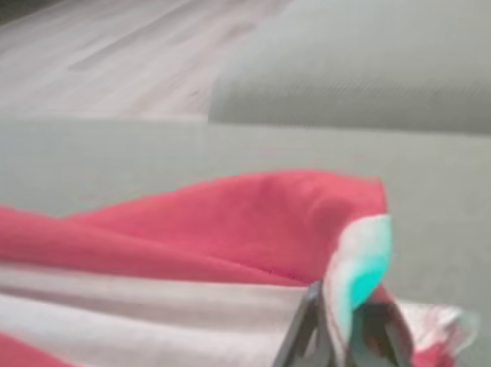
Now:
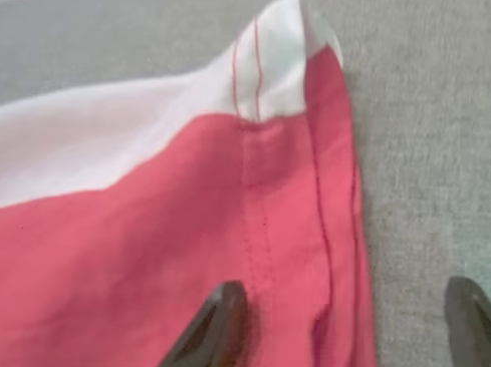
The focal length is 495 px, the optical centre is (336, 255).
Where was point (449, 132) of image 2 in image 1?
[408, 179]
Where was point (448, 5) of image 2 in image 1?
[411, 145]
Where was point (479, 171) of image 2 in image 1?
[419, 189]
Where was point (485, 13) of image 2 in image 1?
[425, 149]
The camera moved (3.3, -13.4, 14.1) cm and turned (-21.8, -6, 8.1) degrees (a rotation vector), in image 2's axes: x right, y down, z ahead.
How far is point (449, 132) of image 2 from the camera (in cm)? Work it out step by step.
Match in image 1: (408, 179)
Lens distortion: small
With the camera's turn undone = (408, 179) rotated by (21.8, 6, -8.1) degrees = (449, -57)
Shift in y = -57 − 132 = -189 px
Pixels from centre = -57 − 255 = -312 px
Depth = (focal length × move down − pixels from centre × move ahead) / shift = (495 × (-13.4) − (-312) × 14.1) / (-189) = (-6633 − (-4399.2)) / (-189) = -2233.8 / (-189) = 11.8 cm
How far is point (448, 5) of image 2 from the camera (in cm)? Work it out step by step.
Match in image 1: (411, 145)
Lens distortion: small
With the camera's turn undone = (411, 145) rotated by (21.8, 6, -8.1) degrees = (450, -105)
Shift in y = -105 − 5 = -110 px
Pixels from centre = -105 − 255 = -360 px
Depth = (focal length × move down − pixels from centre × move ahead) / shift = (495 × (-13.4) − (-360) × 14.1) / (-110) = (-6633 − (-5076)) / (-110) = -1557 / (-110) = 14.2 cm
